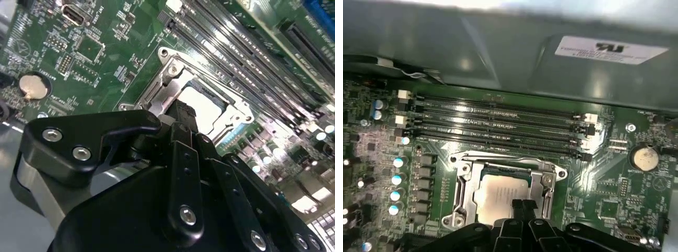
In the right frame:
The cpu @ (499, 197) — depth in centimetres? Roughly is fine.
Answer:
18 cm
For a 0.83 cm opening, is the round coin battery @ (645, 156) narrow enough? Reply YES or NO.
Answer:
NO
